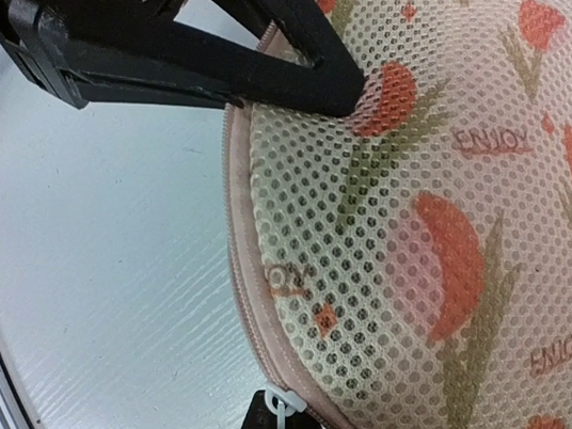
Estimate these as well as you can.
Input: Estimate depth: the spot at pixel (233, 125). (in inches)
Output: 3.9
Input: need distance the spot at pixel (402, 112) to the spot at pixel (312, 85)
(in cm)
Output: 3.5
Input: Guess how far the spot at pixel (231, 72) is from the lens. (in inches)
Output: 3.1
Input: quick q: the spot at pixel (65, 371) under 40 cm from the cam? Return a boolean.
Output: true
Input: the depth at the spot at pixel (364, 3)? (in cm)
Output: 11.7
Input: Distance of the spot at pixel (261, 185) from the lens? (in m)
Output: 0.097
